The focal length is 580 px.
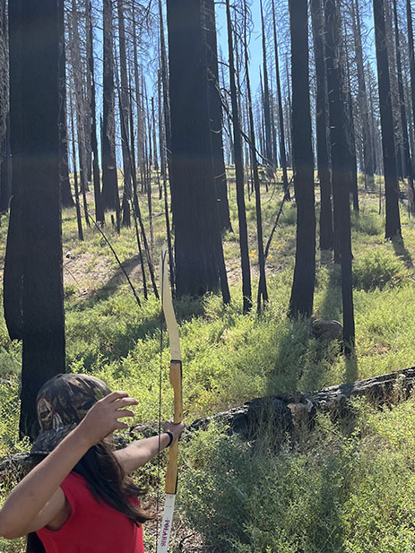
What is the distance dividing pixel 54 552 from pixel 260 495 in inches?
82.1

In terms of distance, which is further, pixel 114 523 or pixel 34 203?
pixel 34 203

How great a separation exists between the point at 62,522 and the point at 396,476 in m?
2.47

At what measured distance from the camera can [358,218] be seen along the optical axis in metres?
25.3

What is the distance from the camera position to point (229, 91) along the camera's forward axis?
1205 cm

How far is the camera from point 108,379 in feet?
25.0

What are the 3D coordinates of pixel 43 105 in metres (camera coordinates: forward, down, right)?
(7.04, -1.96, -1.88)

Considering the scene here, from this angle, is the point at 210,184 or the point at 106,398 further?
the point at 210,184

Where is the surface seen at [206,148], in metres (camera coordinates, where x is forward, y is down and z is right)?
(12.75, -2.73, 0.00)

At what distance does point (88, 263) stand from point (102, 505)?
753 inches

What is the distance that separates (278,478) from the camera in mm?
3903

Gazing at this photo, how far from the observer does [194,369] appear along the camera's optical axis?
25.1 ft

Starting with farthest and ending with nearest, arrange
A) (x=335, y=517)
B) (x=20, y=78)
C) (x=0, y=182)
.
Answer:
(x=0, y=182) → (x=20, y=78) → (x=335, y=517)

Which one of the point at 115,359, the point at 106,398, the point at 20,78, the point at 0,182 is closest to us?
the point at 106,398

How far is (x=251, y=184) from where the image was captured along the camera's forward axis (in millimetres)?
35393

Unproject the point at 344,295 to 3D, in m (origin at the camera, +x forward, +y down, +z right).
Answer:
(9.19, 0.31, 2.22)

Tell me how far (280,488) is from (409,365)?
4137 mm

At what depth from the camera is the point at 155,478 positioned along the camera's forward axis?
15.7 ft

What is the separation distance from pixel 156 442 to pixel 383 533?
1610 millimetres

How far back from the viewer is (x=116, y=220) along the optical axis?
2575 cm

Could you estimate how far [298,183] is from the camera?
11.5m

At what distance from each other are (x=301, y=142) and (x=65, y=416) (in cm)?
1008

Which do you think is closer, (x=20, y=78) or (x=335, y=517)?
(x=335, y=517)
